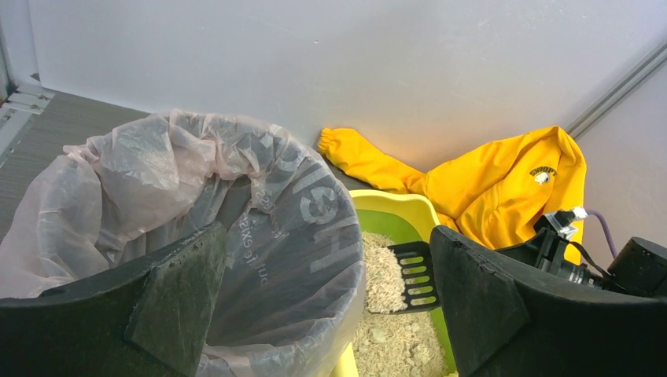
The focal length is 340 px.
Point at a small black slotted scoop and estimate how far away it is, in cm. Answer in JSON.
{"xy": [410, 251], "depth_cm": 49.6}
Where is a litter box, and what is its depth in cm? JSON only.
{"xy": [399, 216], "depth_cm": 60.1}
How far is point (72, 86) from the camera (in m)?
0.606
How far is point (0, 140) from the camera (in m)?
0.493
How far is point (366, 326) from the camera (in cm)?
51.5
